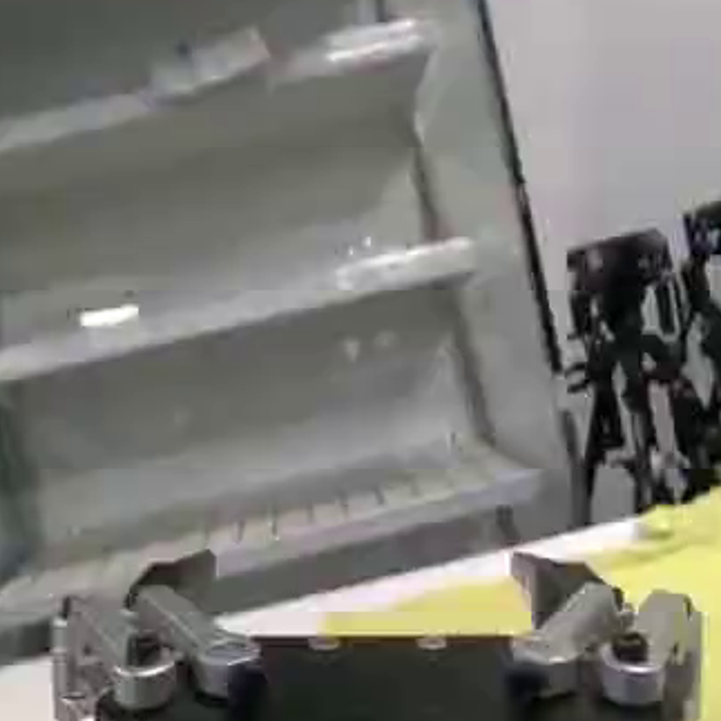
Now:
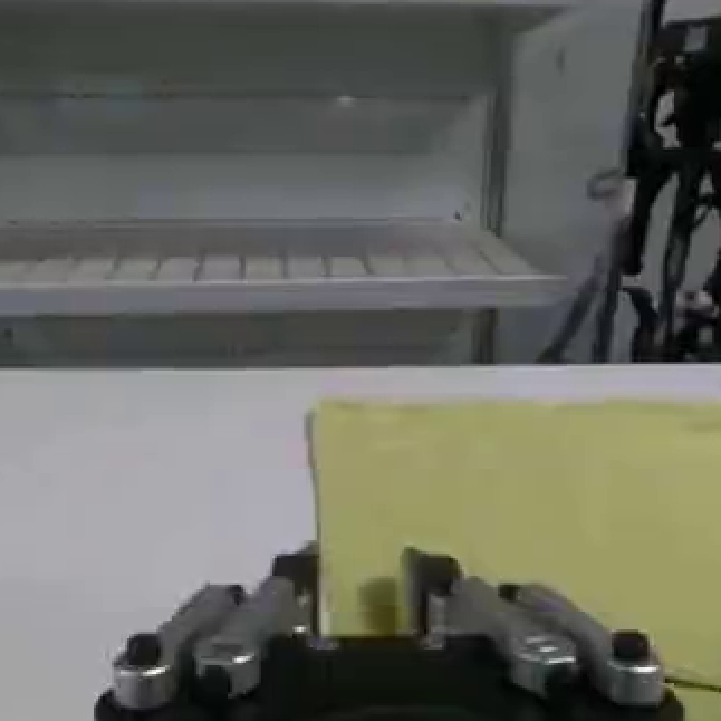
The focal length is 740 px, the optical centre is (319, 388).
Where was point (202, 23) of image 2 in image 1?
[209, 339]
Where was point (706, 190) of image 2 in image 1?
[650, 366]
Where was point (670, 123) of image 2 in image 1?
[601, 321]
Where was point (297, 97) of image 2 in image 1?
[296, 374]
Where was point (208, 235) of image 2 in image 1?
[245, 503]
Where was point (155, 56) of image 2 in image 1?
[177, 372]
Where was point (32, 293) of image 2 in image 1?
[108, 585]
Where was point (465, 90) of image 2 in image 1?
[430, 338]
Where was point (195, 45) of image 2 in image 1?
[207, 357]
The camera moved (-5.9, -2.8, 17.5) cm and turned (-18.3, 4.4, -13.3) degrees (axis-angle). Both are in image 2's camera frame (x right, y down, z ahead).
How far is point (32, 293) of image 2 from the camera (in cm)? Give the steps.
Same point in image 1: (108, 585)
Lens distortion: small
With the camera's turn undone = (108, 585) rotated by (18.3, -4.4, 13.3) degrees = (38, 288)
Disparity in x = 38 - 32 = 6 px, too small to triangulate
Depth: about 91.3 cm
